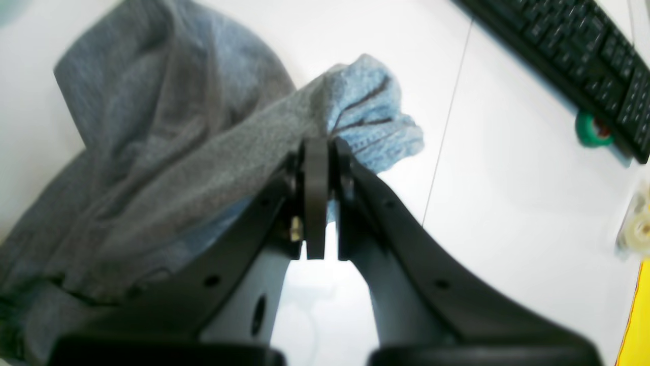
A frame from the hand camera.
Along the camera's viewing axis, the green tape roll is 33.7 cm out.
The span of the green tape roll along its longest direction is 5.0 cm.
